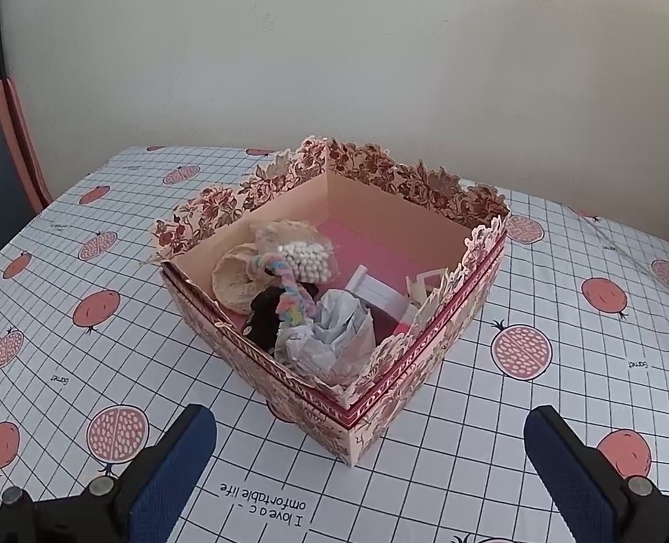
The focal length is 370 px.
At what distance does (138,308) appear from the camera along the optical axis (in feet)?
1.232

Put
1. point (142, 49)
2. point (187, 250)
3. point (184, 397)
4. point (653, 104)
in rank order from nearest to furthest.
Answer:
point (184, 397)
point (187, 250)
point (653, 104)
point (142, 49)

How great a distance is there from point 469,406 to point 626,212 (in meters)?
0.528

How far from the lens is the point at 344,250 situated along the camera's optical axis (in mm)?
423

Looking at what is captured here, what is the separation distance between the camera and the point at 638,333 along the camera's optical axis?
0.308 metres

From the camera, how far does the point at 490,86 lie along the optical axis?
1.624 feet

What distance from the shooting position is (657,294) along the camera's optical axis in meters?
0.351

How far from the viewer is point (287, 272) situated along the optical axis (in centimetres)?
27.8

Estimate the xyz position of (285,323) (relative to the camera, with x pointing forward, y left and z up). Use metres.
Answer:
(0.266, 0.036, -0.038)

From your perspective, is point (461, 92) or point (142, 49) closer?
point (461, 92)

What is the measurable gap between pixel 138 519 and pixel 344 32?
2.164ft

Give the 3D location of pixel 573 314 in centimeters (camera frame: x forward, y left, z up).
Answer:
(33.8, -26.2, -4.3)

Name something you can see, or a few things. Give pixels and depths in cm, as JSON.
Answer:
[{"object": "checked tablecloth", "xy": [400, 537], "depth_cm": 19.9}, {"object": "floral box", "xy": [336, 305], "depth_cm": 28.5}]

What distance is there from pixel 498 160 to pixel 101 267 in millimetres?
646

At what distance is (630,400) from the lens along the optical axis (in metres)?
0.251

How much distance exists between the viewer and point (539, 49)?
420 mm

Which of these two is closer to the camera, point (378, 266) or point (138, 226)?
point (378, 266)

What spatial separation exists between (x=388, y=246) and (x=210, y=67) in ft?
1.875
